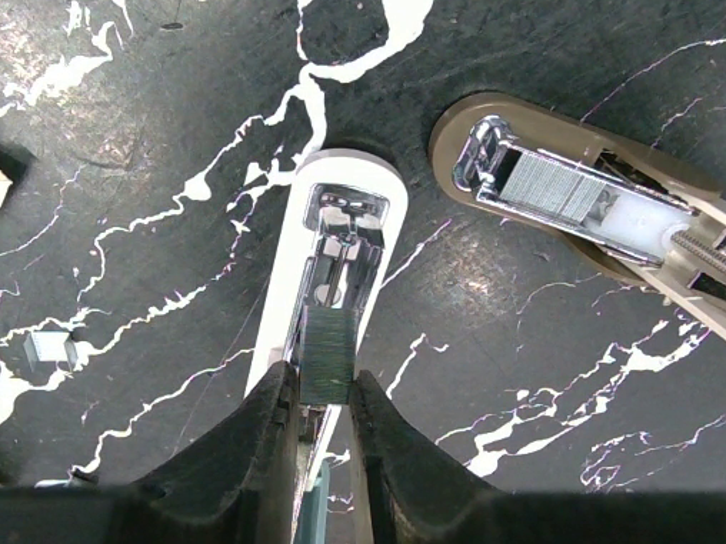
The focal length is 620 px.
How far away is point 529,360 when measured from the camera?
0.652 ft

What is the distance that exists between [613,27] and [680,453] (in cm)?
15.7

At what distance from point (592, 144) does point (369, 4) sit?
6.1 cm

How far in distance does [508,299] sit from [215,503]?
0.13 meters

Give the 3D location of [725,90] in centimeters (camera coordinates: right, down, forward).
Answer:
(8.8, -4.4, 15.6)

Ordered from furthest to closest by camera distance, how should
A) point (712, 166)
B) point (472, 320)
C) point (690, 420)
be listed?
point (690, 420) > point (472, 320) > point (712, 166)

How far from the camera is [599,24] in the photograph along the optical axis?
0.15m

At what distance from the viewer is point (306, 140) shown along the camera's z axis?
15.6 cm

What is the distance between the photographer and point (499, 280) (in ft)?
0.60

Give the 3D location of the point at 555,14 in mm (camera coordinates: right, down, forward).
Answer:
(43, -58, 144)

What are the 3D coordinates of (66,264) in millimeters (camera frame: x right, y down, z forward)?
(-84, -2, 170)

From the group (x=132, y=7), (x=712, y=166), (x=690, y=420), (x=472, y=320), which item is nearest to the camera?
(x=132, y=7)

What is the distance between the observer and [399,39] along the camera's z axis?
0.14 metres

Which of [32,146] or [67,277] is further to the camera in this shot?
[67,277]

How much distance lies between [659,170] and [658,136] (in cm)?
2.1

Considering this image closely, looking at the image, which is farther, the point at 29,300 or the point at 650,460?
the point at 650,460

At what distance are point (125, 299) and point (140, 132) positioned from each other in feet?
0.17

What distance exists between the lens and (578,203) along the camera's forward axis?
0.490ft

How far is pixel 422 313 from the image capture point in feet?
0.61

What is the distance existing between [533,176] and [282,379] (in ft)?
0.24

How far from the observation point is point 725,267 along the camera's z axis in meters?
0.14

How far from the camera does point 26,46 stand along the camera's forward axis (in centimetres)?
14.0

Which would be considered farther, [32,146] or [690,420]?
[690,420]
